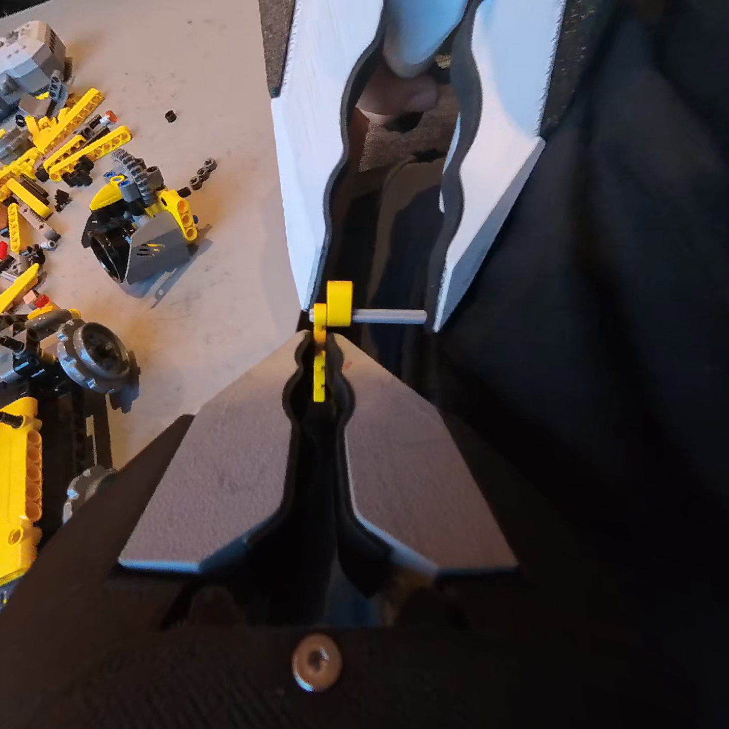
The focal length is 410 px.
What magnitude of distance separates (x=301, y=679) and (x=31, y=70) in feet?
1.671

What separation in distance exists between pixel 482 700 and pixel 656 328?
98 millimetres

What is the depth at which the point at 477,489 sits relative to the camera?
0.079 m

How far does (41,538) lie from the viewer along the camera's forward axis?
0.148m

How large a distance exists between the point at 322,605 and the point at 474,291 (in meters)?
0.125

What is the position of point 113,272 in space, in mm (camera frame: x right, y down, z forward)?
(-148, -53, 226)

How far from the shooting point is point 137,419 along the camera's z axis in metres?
0.194

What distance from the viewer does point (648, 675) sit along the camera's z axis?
5.5 centimetres

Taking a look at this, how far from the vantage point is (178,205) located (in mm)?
211

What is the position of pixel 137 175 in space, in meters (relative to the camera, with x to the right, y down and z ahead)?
(-0.116, -0.095, 0.199)

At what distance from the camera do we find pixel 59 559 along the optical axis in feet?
0.194

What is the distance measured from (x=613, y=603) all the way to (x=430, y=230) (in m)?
0.157

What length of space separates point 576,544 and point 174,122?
350 mm

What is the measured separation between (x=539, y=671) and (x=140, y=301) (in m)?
0.244

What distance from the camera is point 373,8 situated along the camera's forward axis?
11.8 centimetres

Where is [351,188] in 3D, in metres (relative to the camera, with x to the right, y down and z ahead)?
(-0.009, -0.089, 0.212)

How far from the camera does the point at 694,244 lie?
0.110m

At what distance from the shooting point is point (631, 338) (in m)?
0.116
